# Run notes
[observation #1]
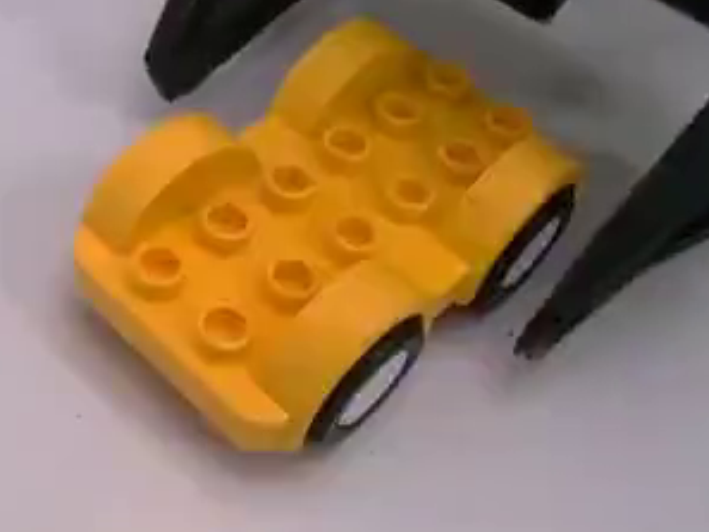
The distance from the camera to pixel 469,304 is 19.5 cm.
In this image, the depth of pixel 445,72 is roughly 20.1 cm.
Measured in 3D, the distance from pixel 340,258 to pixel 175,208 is 3.0 cm.
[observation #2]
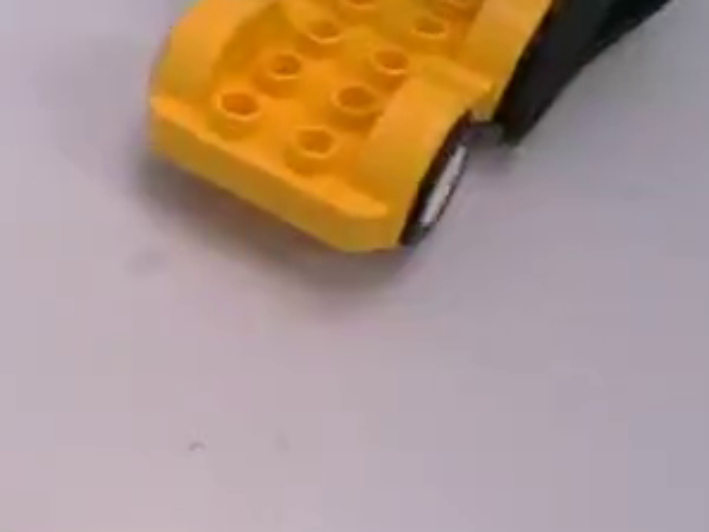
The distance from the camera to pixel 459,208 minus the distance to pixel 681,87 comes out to -4.8 cm.
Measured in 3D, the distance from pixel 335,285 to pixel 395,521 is 5.1 cm.
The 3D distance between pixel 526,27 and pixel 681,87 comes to 7.8 cm.
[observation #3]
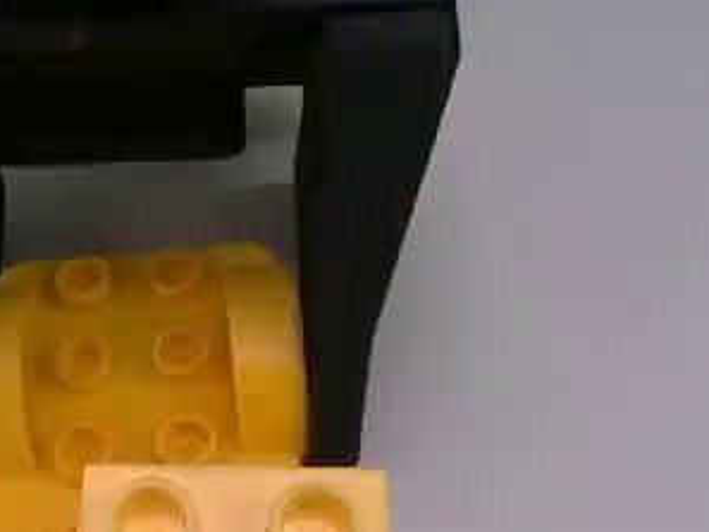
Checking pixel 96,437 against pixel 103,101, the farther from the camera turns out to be pixel 103,101.
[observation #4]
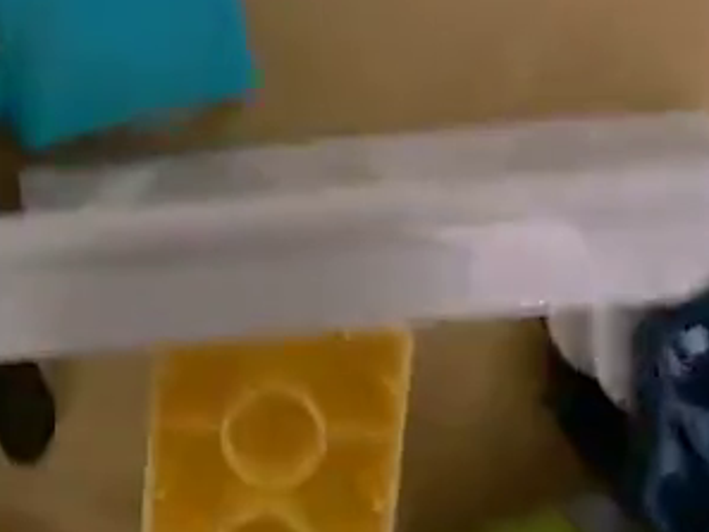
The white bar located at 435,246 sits 10.0 cm from the camera.
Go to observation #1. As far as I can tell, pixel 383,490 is 16.4 cm from the camera.
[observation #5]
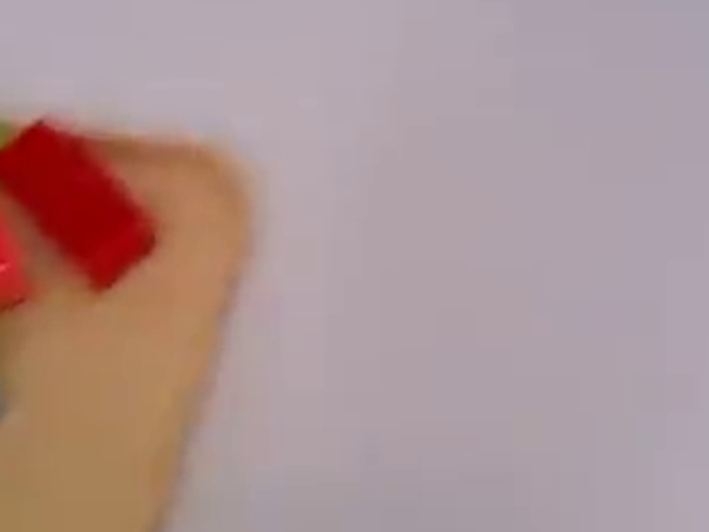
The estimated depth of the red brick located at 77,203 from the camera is 32.1 cm.
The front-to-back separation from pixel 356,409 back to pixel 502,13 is 8.5 cm.
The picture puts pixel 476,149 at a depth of 35.5 cm.
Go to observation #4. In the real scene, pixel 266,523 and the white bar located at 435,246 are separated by 4.5 cm, point to point.
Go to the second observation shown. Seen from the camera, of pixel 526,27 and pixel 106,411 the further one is pixel 526,27.
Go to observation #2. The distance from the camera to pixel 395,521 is 15.8 cm.
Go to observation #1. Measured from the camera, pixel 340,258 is 16.6 cm away.
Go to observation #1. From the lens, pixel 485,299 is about 18.6 cm away.
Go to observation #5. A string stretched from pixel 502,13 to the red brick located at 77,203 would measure 18.6 cm.
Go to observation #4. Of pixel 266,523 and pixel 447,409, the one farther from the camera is pixel 447,409.
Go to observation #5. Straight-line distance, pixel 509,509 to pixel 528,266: 8.6 cm.
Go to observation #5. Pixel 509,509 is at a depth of 28.6 cm.
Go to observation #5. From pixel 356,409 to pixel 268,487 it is 3.9 cm.
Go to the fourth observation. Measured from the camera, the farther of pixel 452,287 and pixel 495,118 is pixel 495,118.
